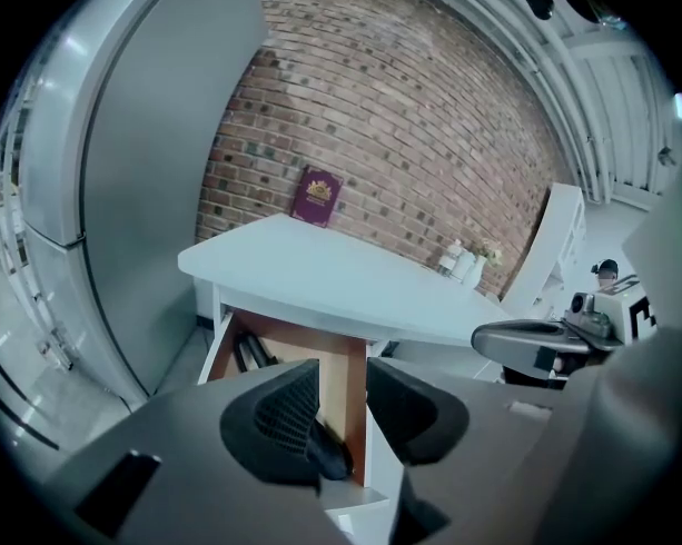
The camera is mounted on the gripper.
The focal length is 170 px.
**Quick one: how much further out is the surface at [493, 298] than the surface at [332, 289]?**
0.717 m

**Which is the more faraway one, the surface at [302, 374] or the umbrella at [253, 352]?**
the umbrella at [253, 352]

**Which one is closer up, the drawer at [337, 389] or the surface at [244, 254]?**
the surface at [244, 254]

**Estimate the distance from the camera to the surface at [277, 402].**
0.069 m

